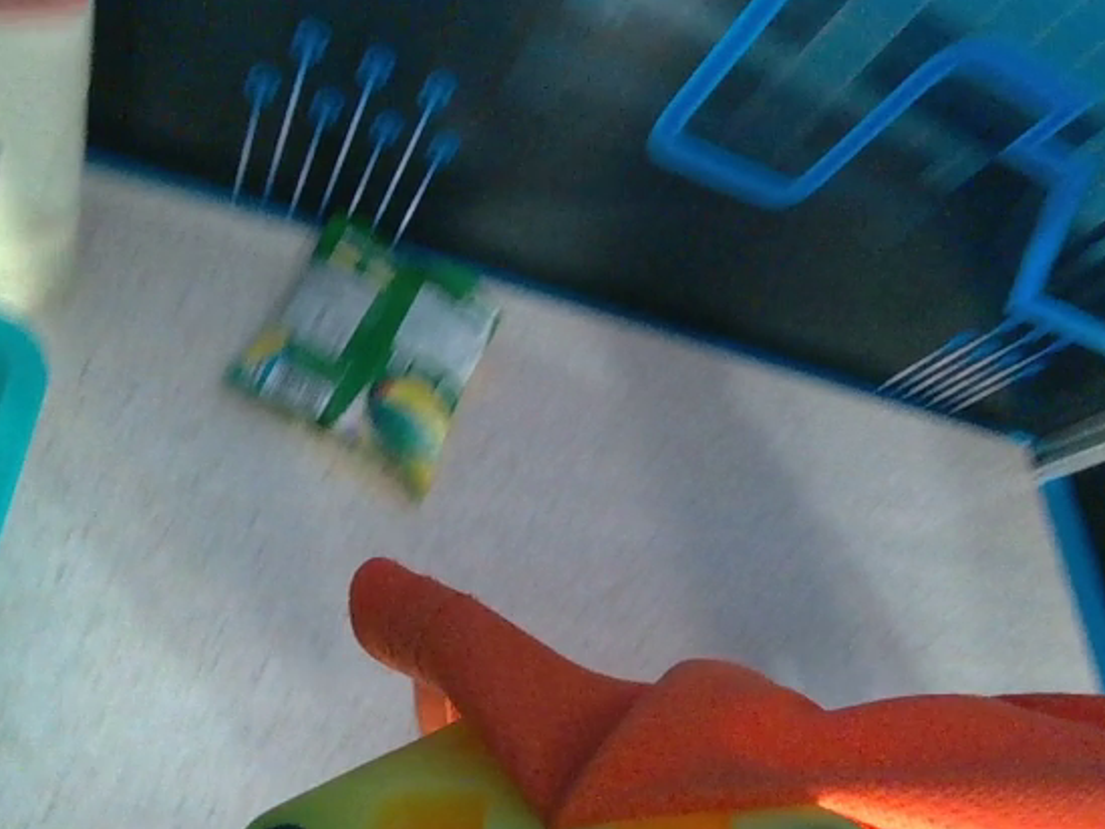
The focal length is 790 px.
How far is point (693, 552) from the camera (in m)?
0.576
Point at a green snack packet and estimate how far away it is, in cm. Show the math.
Pixel: (371, 351)
Edges: (292, 290), (460, 394)
Apparent size = sqrt((460 - 292)^2 + (394 - 290)^2) = 198 px
Actual size ≈ 12.1 cm
Distance = focal length * actual size / apparent size = 790 * 12.1 / 198 = 48.3 cm
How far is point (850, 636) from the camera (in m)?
0.619
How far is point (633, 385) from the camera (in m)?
0.611
